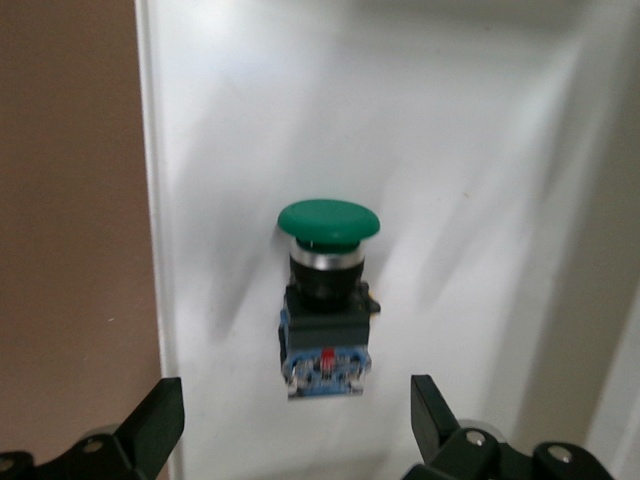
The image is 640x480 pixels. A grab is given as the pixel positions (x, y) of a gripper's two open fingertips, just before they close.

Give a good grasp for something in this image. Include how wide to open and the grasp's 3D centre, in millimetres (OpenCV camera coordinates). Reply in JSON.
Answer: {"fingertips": [[259, 295], [400, 287]], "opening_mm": 66, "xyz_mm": [4, 23, 177]}

